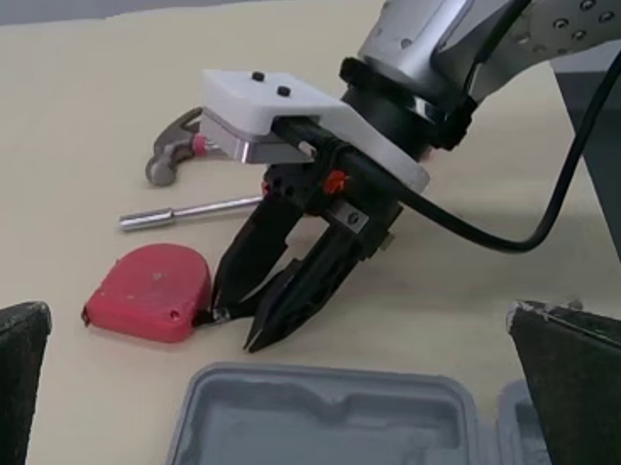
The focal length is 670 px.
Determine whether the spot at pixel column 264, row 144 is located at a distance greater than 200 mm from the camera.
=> Yep.
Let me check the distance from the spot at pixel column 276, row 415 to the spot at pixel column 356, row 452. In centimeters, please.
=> 3.7 cm.
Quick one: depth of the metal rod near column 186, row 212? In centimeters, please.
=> 40.2 cm.
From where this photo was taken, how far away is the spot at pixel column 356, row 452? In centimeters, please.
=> 26.7 cm.
